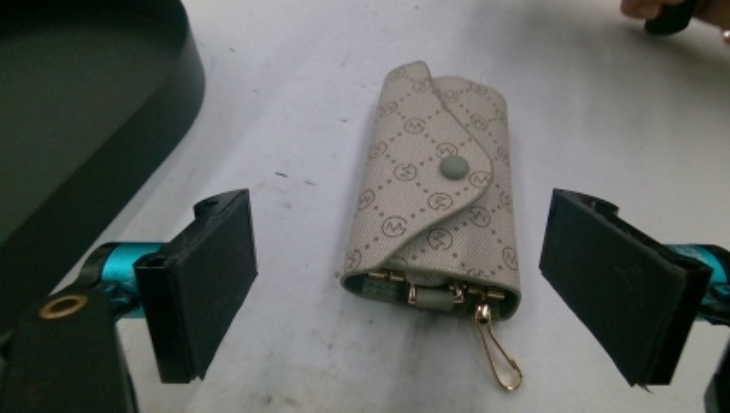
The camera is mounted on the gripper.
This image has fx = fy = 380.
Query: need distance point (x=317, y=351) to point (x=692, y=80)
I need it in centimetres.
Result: The actual distance between point (x=317, y=351) and point (x=692, y=80) is close to 27.2 centimetres.
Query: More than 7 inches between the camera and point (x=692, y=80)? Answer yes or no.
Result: Yes.
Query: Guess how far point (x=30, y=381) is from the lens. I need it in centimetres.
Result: The z-distance from the camera to point (x=30, y=381) is 4.8 centimetres.
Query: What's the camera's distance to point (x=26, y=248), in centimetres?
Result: In camera coordinates, point (x=26, y=248) has a depth of 11.7 centimetres.
